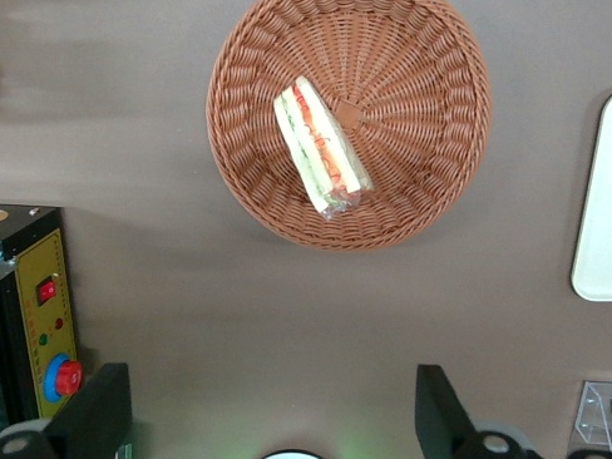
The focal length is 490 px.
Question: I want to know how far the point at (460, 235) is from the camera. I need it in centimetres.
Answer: 59.7 cm

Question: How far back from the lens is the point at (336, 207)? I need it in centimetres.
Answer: 45.9 cm

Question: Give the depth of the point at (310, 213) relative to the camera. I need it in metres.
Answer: 0.567 m

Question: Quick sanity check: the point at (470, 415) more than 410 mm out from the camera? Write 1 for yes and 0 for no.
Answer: 1

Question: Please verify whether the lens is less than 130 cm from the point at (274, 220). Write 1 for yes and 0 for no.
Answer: 1

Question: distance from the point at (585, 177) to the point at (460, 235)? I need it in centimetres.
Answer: 15.8 cm

